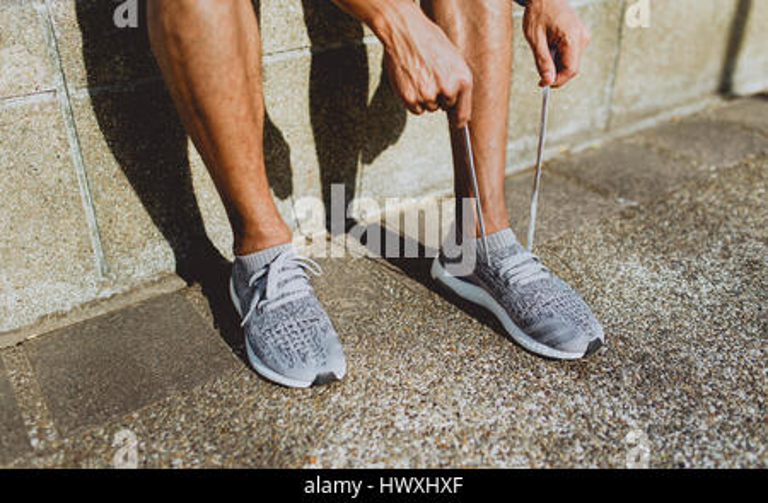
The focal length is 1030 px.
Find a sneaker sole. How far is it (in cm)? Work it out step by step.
Pixel: (502, 314)
Endpoints: (430, 270), (577, 358)
Size in pixels = sqrt((577 - 430)**2 + (358 - 270)**2) = 171 px
True size ~ 24.1 cm
Depth = focal length * true size / size in pixels = 1030 * 24.1 / 171 = 145.2 cm
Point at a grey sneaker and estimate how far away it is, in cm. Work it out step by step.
Pixel: (526, 299)
Endpoints: (441, 254), (598, 348)
Size in pixels = sqrt((598 - 441)**2 + (348 - 254)**2) = 183 px
True size ~ 24.3 cm
Depth = focal length * true size / size in pixels = 1030 * 24.3 / 183 = 136.8 cm
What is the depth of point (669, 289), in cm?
148.1
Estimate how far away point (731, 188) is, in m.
1.787
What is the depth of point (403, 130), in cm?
170.5
